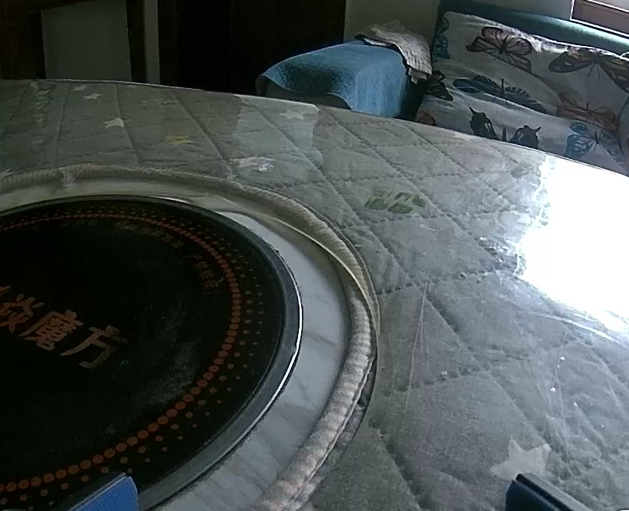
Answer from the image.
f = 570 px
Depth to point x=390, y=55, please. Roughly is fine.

144 centimetres.

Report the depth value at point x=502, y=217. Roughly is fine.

It's 31 centimetres away.

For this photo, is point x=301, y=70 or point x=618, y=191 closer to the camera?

Point x=618, y=191, it seems.

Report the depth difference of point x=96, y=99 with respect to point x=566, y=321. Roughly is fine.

By about 29 centimetres.

